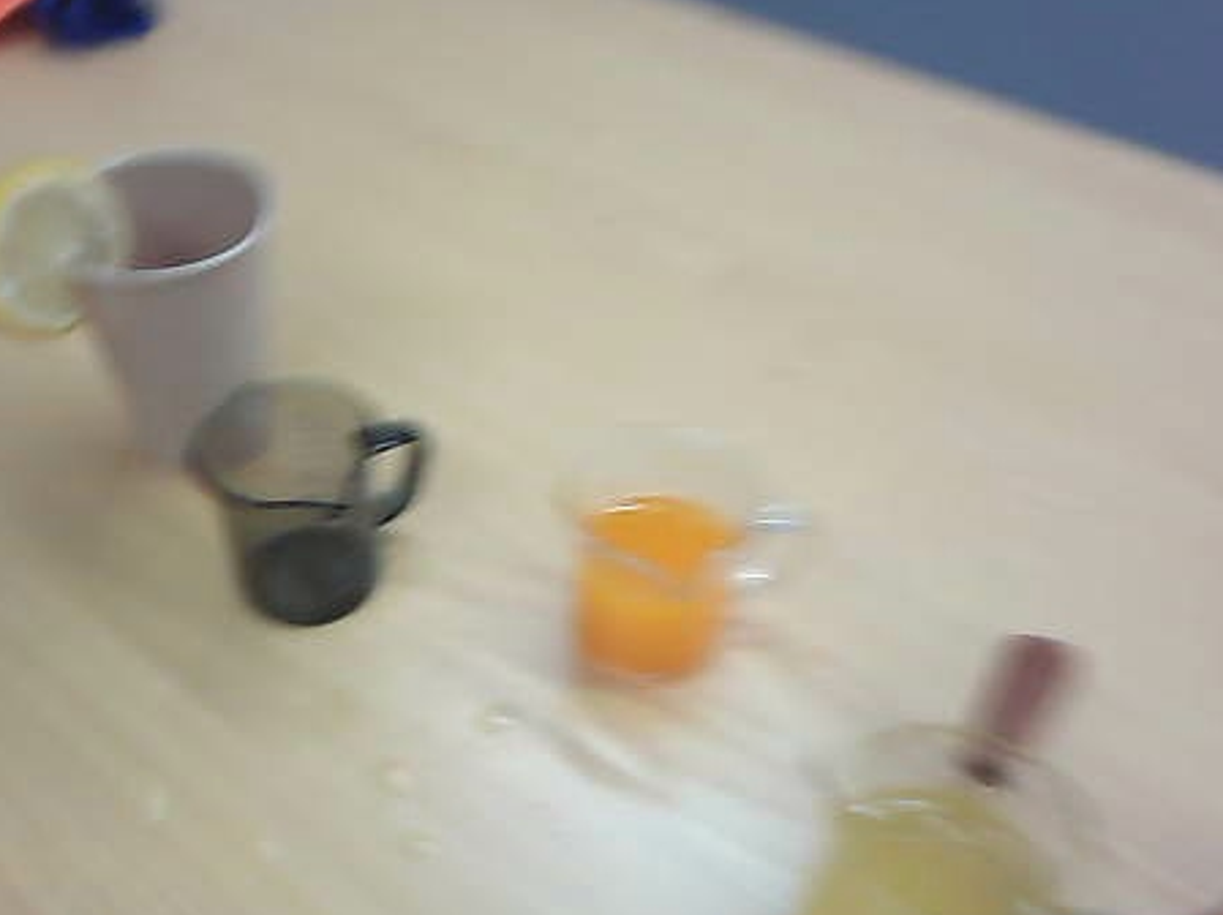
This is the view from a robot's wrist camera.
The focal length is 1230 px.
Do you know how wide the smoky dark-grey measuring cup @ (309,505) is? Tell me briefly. Side to side, the width of the smoky dark-grey measuring cup @ (309,505) is about 6.6 cm.
